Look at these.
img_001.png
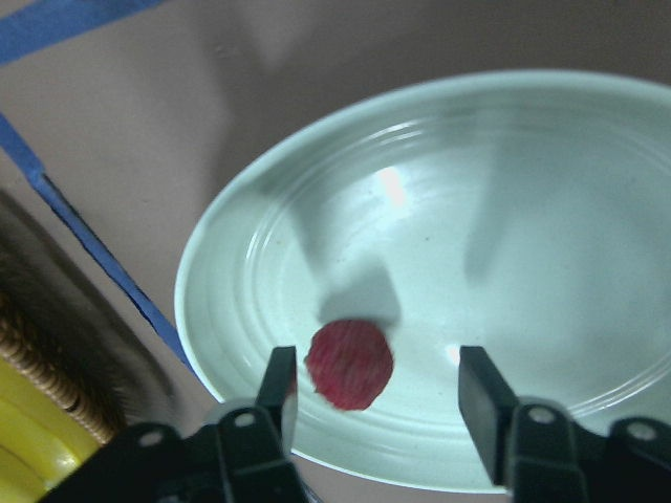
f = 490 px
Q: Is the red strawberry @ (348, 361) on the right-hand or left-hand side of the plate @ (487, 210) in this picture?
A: left
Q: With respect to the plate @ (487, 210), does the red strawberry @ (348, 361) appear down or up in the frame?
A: down
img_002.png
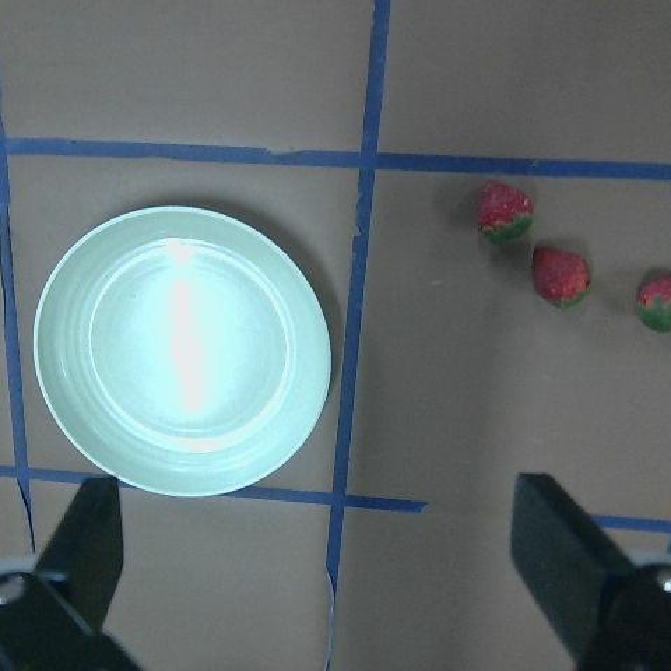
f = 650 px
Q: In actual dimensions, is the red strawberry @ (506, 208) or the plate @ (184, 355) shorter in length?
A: the red strawberry
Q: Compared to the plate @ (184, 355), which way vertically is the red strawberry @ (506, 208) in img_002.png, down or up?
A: up
